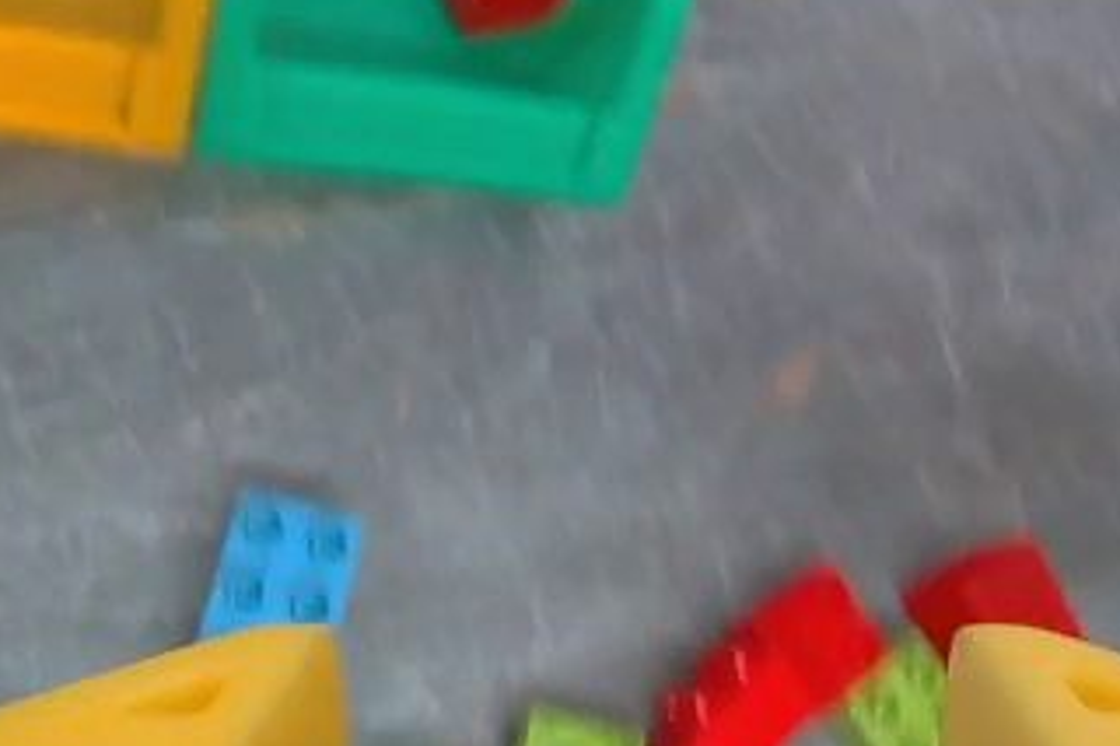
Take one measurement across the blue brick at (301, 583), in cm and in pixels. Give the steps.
True span ≈ 3.1 cm
Opposite edges: (222, 561), (347, 597)
Span in the image = √((347 − 222)² + (597 − 561)²) = 130 px
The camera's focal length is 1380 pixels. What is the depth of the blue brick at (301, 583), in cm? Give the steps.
Depth = focal length × true span ÷ span in the image = 1380 × 3.1 ÷ 130 = 32.9 cm
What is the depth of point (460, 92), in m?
0.371
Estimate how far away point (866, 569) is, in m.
0.414
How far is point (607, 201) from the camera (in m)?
0.398
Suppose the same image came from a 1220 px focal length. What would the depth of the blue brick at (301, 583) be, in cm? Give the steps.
Depth = focal length × true span ÷ span in the image = 1220 × 3.1 ÷ 130 = 29.1 cm
